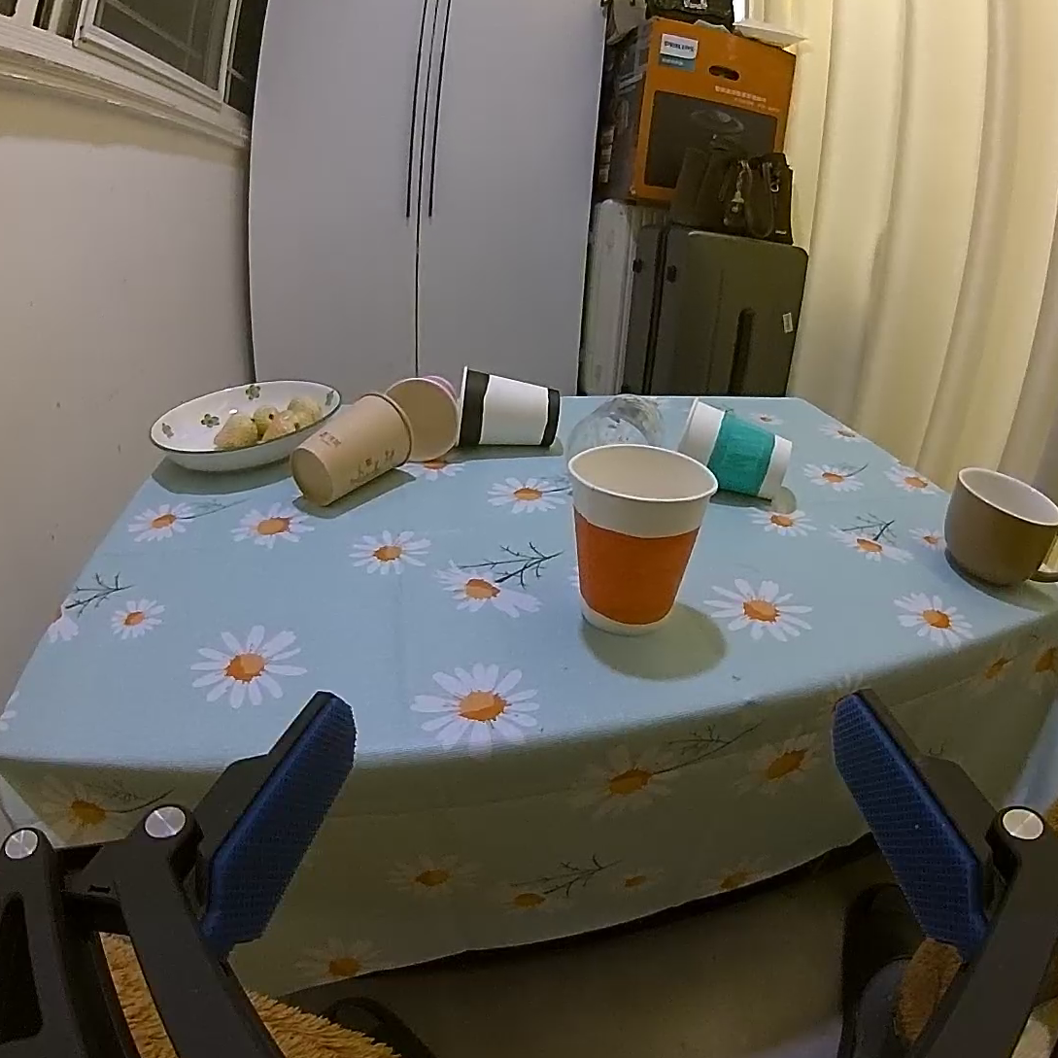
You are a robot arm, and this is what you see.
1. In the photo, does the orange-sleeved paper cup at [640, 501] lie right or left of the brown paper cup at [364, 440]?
Right
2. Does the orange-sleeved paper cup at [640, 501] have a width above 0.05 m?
Yes
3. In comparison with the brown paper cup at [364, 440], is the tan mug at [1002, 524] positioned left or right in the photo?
Right
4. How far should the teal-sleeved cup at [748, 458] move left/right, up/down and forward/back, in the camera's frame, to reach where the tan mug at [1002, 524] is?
0.179 m right, 0.054 m down, 0.102 m back
